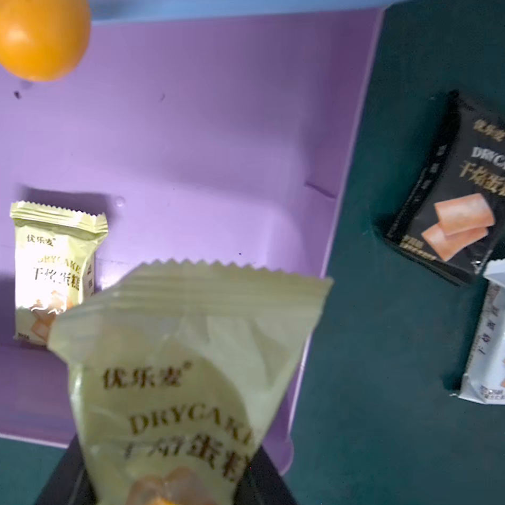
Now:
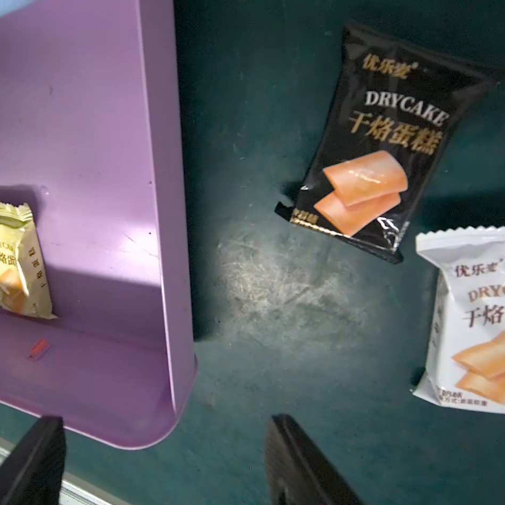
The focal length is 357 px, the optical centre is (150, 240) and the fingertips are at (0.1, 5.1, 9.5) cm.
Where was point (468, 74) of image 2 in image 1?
out of view
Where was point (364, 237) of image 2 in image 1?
[455, 261]
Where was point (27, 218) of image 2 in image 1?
[101, 230]
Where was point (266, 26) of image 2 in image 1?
[385, 84]
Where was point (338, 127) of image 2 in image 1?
[452, 171]
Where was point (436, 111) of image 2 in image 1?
out of view
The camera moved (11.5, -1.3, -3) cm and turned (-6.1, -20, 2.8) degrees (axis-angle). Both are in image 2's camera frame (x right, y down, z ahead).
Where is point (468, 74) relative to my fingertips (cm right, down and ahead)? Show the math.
Match in image 1: out of view, so can't triangulate
Depth by eye ≈ 11.7 cm
Right of the camera ≈ 10.5 cm
Down from the camera ≈ -5.1 cm
From the fingertips = (right, down, depth) - fingertips = (10.5, -5.1, 11.7) - (0.1, 5.1, 9.5) = (10.4, -10.2, 2.2) cm
Is that point where the fingertips would close? no
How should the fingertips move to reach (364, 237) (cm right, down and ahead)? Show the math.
Match in image 1: (455, 261)
Lens distortion: small
With the camera's turn undone = (455, 261) rotated by (6.1, 20, -2.8) degrees = (782, 196)
Shift in x = 782 - 364 = 418 px
Pixels from centre = 782 - 150 = 632 px
Depth = (focal length × move right - pixels from centre × move ahead) / shift = (357 × 11.5 - 632 × (-3)) / 418 = (4105.5 - (-1896)) / 418 = 6001.5 / 418 = 14.4 cm
Right of the camera = (x - centre x) × depth / focal length = (364 - 150) × 14.4 / 357 = 8.6 cm
Down from the camera = (y - centre y) × depth / focal length = (237 - 240) × 14.4 / 357 = -0.1 cm
From the fingertips = (right, down, depth) - fingertips = (8.6, -0.1, 14.4) - (0.1, 5.1, 9.5) = (8.5, -5.2, 4.9) cm
Is that point where the fingertips would close? no
